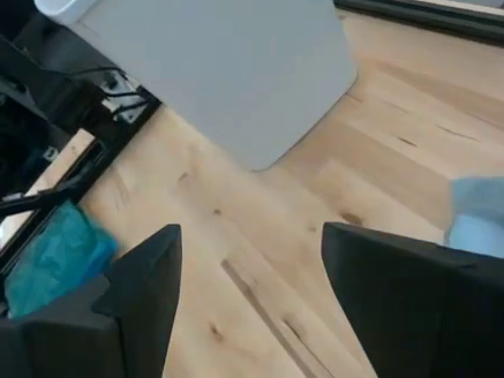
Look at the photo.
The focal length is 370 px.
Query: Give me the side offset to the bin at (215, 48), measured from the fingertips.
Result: 1.1 cm left.
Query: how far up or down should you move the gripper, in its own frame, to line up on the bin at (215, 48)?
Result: 4.3 cm up.
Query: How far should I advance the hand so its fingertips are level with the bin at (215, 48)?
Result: 25.6 cm.
